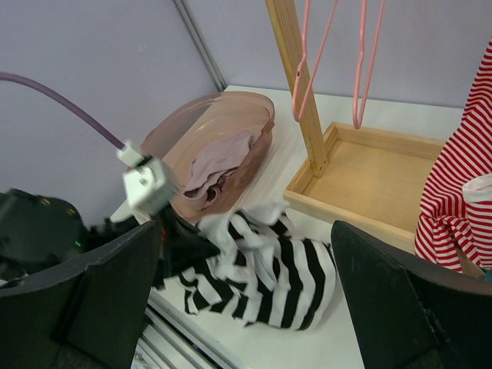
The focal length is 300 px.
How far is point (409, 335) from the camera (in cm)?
7.8
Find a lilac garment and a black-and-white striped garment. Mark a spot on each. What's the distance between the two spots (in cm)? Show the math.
Lilac garment: pixel (216, 163), depth ≈ 76.3 cm
Black-and-white striped garment: pixel (270, 277), depth ≈ 39.3 cm
Offset in the image plane ≈ 21.0 cm
Depth offset = 76.3 - 39.3 = 37.0 cm
Distance = √(offset in the image plane² + depth offset²) = √(21.0² + 37.0²) = 42.5 cm
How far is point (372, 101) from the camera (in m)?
0.803
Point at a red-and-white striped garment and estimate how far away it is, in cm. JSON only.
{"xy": [453, 219], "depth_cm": 42.7}
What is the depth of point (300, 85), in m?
0.530
